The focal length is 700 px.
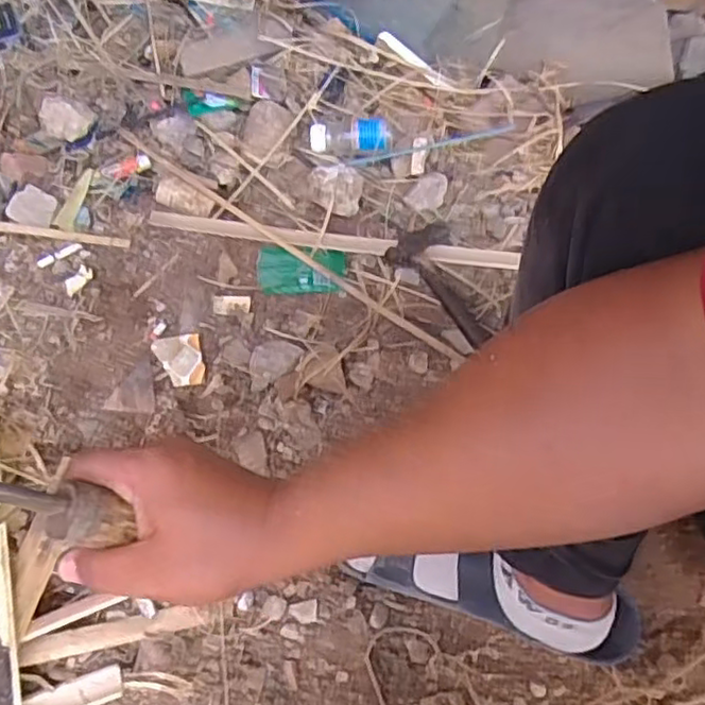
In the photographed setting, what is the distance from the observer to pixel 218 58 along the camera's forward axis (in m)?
0.84

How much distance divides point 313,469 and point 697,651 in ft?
1.58

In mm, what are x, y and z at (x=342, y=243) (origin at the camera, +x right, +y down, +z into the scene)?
(-12, -125, 789)

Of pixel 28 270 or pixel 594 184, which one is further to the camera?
pixel 28 270

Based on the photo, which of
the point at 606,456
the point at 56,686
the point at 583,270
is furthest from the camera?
the point at 56,686

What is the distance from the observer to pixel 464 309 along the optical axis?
2.503 feet

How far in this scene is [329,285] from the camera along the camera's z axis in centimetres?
77.0

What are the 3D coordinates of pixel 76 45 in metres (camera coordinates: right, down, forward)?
(-0.354, -0.395, 0.863)

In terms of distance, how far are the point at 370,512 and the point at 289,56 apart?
0.67m

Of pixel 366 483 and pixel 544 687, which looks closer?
pixel 366 483

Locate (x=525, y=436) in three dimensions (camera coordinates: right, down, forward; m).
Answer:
(0.073, 0.035, 0.300)

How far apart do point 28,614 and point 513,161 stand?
0.69m

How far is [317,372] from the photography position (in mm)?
717

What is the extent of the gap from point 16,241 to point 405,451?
2.108ft

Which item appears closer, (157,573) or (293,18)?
(157,573)

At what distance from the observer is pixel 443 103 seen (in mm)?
845

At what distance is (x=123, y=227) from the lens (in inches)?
31.25

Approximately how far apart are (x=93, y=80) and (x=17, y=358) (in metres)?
0.36

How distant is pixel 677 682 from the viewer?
24.88 inches

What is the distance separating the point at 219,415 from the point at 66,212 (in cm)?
31.8

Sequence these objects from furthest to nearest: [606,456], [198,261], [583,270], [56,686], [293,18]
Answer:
[293,18]
[198,261]
[56,686]
[583,270]
[606,456]

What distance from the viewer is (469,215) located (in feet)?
2.63

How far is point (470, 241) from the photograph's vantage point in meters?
0.80
